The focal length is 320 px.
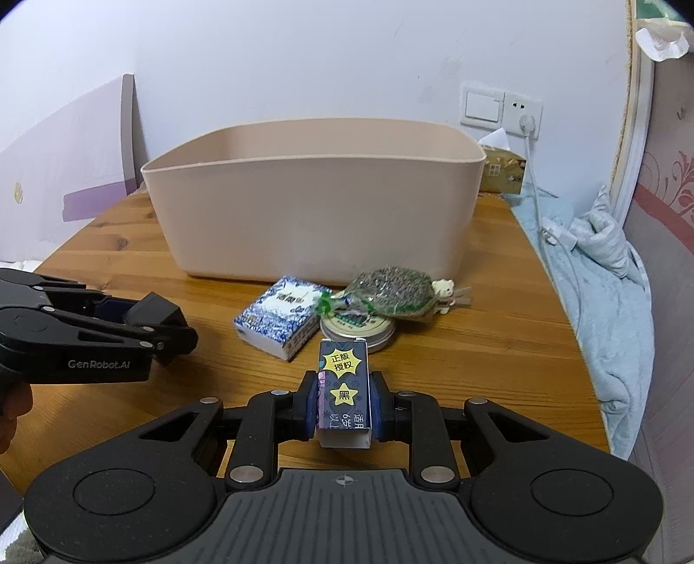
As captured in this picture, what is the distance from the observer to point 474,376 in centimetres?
20.6

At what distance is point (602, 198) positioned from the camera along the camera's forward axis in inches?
20.31

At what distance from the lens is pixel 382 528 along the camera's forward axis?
0.04 metres

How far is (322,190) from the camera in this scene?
0.677 feet

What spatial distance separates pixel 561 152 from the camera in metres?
0.52

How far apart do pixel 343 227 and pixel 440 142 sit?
0.669 ft

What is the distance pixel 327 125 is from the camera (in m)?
0.35

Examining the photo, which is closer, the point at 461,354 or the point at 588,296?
the point at 461,354

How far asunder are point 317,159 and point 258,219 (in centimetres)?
6.8

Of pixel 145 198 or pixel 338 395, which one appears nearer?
pixel 338 395

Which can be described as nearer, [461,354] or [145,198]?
[461,354]

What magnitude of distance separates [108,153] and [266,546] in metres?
0.93

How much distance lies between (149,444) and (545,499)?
8.4cm

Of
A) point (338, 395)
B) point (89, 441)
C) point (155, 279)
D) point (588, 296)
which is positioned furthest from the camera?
point (588, 296)

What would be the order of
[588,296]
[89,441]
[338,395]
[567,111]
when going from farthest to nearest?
[567,111] > [588,296] > [89,441] > [338,395]

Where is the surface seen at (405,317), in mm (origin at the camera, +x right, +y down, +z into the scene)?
(40, 7, 210)

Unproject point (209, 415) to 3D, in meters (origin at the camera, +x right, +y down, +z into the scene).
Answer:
(-0.037, 0.030, 0.079)

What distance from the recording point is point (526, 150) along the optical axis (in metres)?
0.54

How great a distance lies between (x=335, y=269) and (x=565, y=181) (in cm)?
63.3

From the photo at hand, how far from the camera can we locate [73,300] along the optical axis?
16.5 centimetres

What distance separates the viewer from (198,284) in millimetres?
293

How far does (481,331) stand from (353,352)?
0.463 ft

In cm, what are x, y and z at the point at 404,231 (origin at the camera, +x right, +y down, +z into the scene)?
(4.3, -5.3, 22.3)
